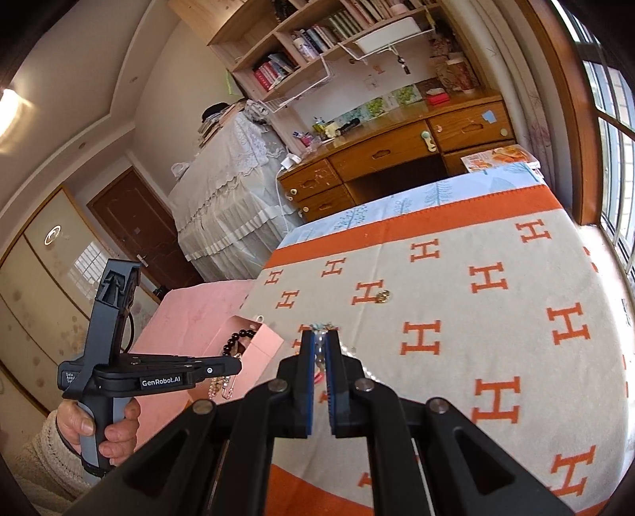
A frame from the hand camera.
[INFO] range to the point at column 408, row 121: 76.7 cm
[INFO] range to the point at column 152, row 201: 276.1 cm
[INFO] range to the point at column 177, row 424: 5.3 cm
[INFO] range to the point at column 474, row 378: 17.9 cm
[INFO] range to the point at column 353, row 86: 113.7 cm
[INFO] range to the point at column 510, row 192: 30.0 cm
